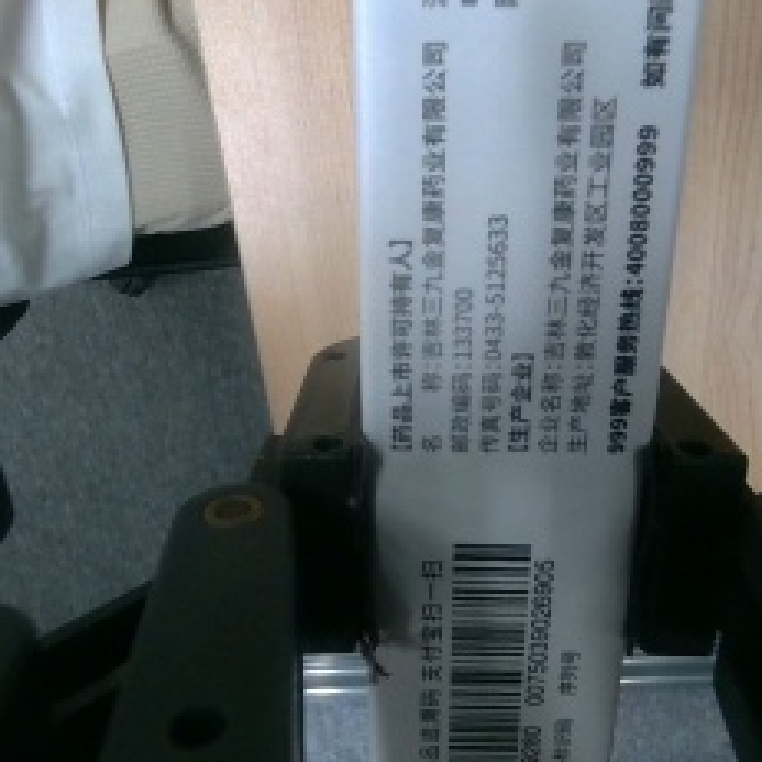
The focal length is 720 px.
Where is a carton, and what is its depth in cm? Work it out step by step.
Location: (519, 268)
Opposite edges: (361, 366), (658, 366)
Apparent size = 658 - 361 = 297 px
Physical size ≈ 3.0 cm
Depth = focal length · physical size / apparent size = 720 · 3.0 / 297 = 7.3 cm
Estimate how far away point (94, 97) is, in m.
0.281
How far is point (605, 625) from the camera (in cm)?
8.2
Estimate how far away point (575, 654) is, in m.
0.084
